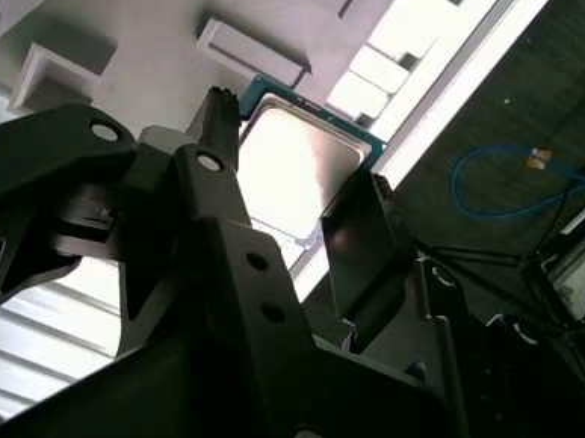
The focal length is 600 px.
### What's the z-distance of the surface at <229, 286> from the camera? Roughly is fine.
The surface at <229, 286> lies at roughly 8 centimetres from the camera.

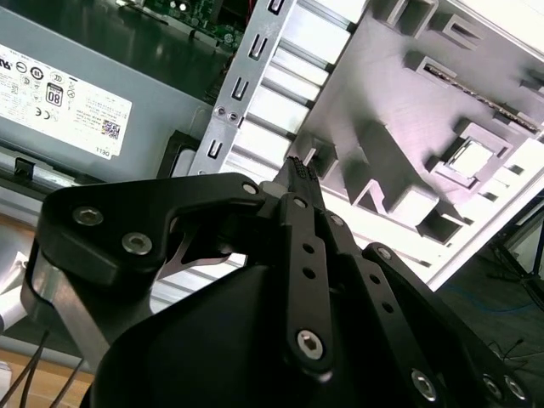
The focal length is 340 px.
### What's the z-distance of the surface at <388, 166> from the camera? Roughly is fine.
The surface at <388, 166> lies at roughly 28 centimetres from the camera.

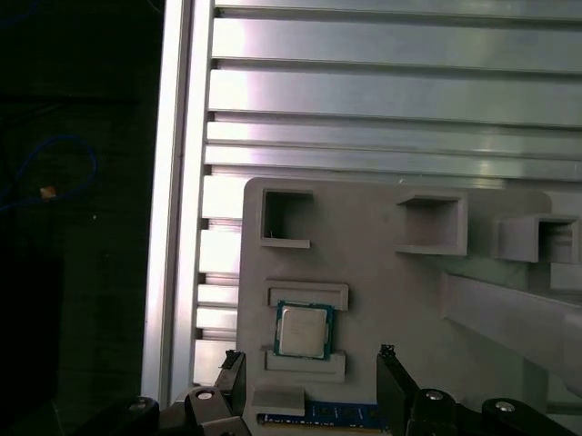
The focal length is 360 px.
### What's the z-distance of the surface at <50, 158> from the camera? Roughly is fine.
The surface at <50, 158> lies at roughly 115 centimetres from the camera.

